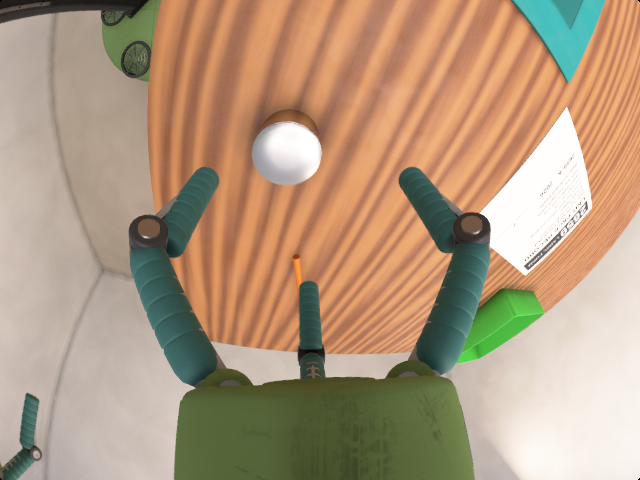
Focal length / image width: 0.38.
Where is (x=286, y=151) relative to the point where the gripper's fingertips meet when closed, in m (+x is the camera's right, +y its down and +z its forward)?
(-0.025, -0.071, 0.080)

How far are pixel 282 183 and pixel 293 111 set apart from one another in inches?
3.14

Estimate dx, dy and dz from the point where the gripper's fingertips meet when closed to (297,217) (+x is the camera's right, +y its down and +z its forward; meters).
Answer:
(-0.026, -0.022, 0.208)

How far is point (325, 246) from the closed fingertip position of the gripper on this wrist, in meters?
0.253

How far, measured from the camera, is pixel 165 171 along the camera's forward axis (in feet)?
0.871

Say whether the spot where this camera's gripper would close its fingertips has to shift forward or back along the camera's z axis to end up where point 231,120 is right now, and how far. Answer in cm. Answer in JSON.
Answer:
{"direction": "forward", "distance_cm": 10.4}

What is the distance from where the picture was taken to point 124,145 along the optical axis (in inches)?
34.46

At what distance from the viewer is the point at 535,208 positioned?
34.3 centimetres

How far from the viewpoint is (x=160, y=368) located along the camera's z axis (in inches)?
48.16

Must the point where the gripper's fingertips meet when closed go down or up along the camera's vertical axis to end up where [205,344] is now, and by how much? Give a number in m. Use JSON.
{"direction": "down", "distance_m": 0.038}

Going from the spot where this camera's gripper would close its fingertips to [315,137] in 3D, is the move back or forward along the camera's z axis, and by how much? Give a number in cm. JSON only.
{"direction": "forward", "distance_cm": 7.5}

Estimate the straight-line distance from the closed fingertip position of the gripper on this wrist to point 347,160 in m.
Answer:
0.179

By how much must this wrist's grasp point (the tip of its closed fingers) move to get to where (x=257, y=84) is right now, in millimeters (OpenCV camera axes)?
(-59, -152, 80)

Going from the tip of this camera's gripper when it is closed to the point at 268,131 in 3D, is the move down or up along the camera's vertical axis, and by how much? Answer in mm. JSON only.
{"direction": "up", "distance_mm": 86}

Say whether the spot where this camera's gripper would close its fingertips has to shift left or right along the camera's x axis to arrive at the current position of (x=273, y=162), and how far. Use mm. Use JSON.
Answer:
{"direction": "left", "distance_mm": 38}

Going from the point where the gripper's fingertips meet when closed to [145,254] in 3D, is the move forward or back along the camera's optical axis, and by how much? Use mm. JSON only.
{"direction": "back", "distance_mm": 72}

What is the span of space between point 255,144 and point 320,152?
6.1 centimetres

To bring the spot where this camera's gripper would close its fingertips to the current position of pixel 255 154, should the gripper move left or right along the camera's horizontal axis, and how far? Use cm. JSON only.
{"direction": "left", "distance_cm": 5.4}

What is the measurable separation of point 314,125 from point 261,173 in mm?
78

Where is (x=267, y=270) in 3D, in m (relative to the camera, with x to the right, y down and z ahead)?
(-0.093, 0.054, 0.414)
